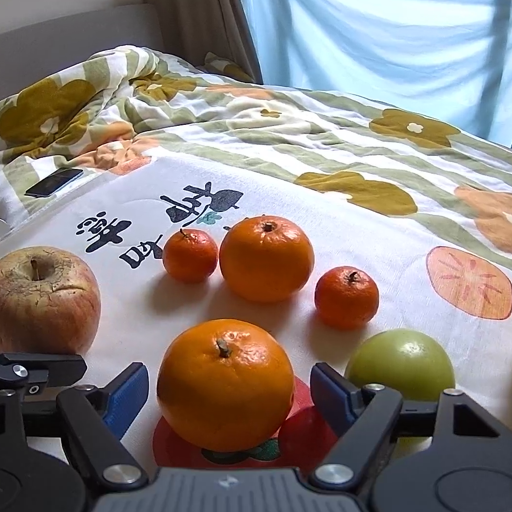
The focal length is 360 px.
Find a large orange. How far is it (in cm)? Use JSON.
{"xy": [225, 378], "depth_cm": 11.8}
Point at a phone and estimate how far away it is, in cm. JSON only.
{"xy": [51, 184], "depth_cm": 76.1}
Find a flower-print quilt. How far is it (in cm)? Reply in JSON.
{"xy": [126, 107], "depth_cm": 96.8}
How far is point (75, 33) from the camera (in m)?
1.05
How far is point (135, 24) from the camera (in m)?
1.26
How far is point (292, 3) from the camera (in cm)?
119.9
